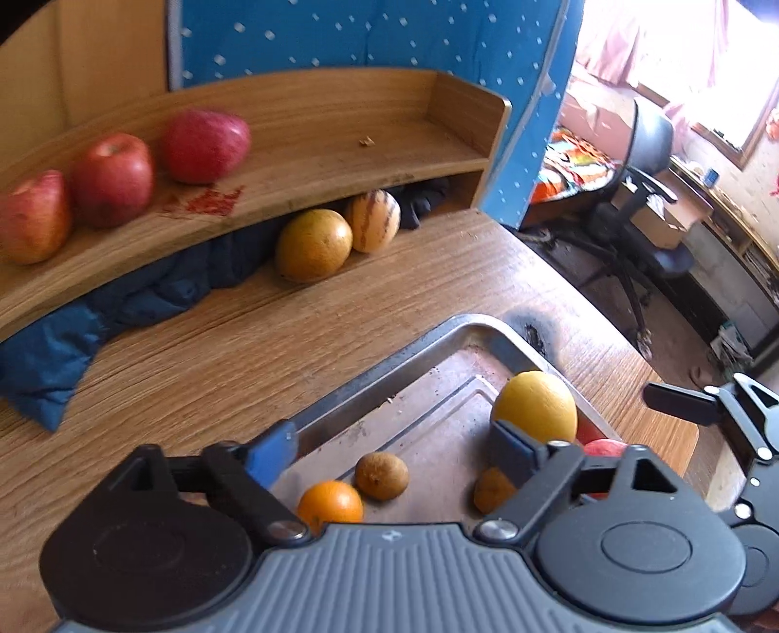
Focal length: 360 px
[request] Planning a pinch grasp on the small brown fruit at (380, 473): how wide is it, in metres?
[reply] About 0.030 metres
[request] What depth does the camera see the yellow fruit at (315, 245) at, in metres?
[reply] About 0.252 metres
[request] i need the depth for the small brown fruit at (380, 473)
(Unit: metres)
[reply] About 0.183 metres
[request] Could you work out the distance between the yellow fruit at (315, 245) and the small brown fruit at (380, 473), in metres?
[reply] About 0.163 metres
